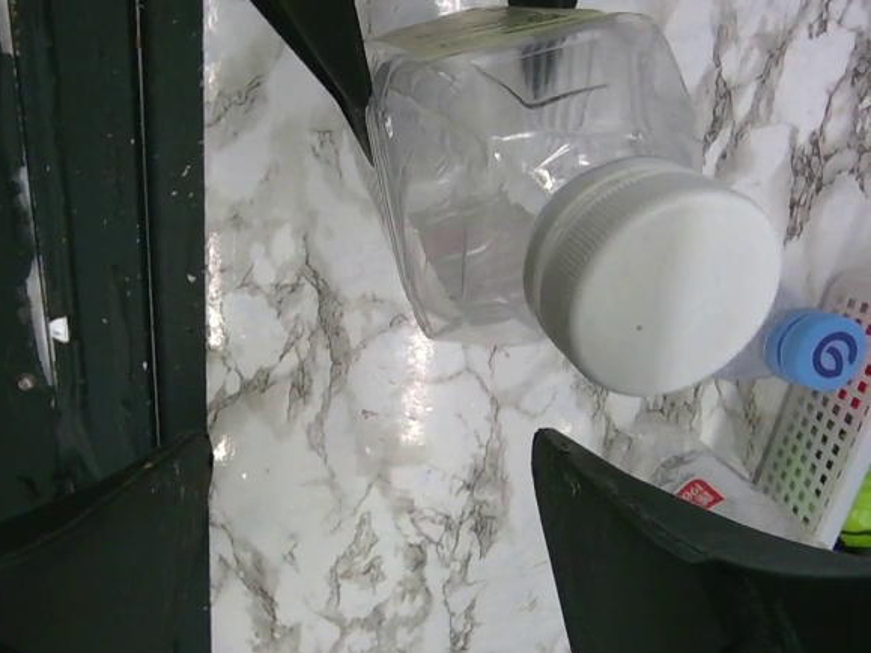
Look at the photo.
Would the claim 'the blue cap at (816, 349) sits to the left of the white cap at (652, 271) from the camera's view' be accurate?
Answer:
no
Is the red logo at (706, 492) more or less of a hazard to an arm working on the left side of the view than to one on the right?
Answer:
less
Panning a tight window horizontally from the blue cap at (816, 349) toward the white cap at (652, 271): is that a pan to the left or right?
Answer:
left
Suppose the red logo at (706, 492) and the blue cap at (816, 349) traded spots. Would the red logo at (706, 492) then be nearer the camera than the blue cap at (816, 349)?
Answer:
yes
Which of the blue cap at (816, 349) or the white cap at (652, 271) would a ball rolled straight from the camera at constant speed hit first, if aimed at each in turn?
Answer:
the white cap
